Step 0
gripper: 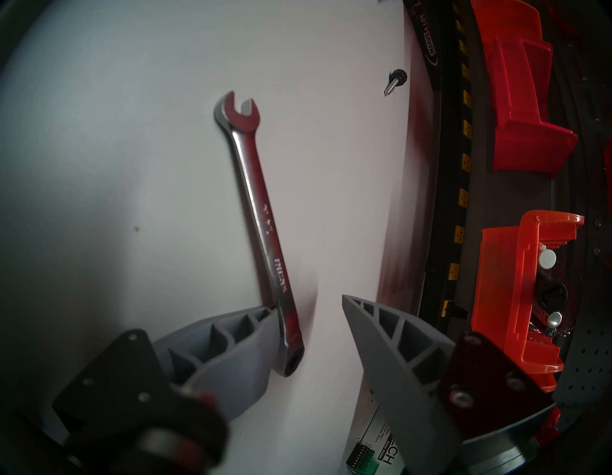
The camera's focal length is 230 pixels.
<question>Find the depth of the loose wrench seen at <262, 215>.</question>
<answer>91 millimetres.</answer>
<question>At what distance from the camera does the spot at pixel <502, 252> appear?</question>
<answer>143 millimetres.</answer>
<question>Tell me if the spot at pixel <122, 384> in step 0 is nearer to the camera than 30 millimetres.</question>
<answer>No.</answer>
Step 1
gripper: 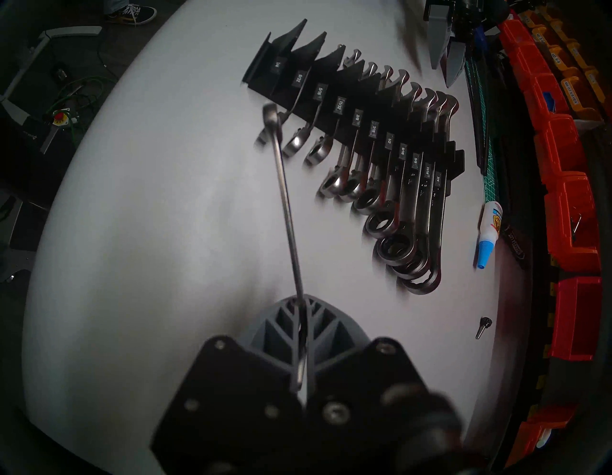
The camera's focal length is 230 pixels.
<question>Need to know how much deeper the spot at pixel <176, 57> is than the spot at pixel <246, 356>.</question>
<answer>74 millimetres.</answer>
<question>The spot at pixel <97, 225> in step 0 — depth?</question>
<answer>53 millimetres.</answer>
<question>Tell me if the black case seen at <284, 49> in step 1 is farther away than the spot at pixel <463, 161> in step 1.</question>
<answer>No.</answer>
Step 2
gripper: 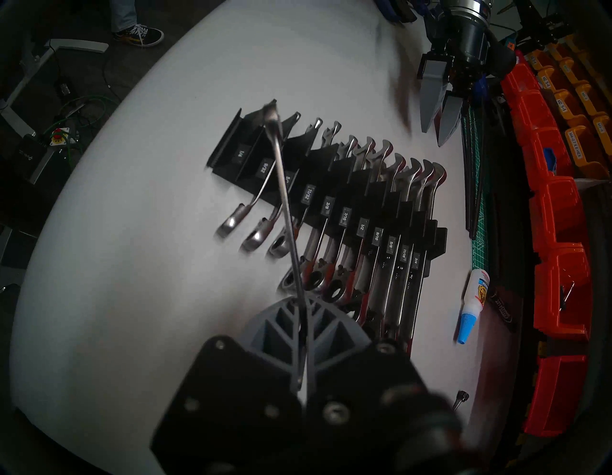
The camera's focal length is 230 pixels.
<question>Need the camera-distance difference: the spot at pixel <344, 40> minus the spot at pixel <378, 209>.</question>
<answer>89 millimetres.</answer>
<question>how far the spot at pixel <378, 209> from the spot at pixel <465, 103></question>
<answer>282 millimetres.</answer>
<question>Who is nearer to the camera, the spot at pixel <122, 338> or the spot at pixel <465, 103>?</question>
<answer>The spot at pixel <122, 338>.</answer>
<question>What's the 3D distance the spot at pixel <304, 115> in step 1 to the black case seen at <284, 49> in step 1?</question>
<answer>50 millimetres.</answer>
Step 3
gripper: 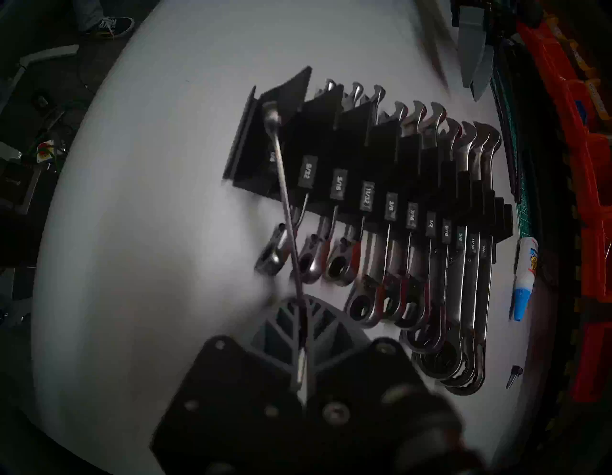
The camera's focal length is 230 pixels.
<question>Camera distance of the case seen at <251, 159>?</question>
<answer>113 millimetres.</answer>
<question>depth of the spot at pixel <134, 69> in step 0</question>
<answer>53 millimetres.</answer>
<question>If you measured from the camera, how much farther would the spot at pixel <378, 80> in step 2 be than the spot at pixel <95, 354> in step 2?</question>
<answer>180 millimetres.</answer>
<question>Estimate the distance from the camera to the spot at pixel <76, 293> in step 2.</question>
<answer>114 millimetres.</answer>
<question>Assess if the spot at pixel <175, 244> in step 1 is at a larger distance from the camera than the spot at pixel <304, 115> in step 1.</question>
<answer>No.</answer>
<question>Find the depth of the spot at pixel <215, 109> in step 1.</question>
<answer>155 millimetres.</answer>
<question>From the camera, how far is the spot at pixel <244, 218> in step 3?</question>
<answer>121 millimetres.</answer>
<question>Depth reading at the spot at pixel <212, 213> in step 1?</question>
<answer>147 millimetres.</answer>
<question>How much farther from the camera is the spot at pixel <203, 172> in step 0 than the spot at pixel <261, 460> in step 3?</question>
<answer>35 millimetres.</answer>
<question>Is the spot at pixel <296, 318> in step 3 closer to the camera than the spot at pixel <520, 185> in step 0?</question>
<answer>Yes.</answer>
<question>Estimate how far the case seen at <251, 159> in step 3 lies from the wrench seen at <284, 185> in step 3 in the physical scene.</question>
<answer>26 millimetres.</answer>
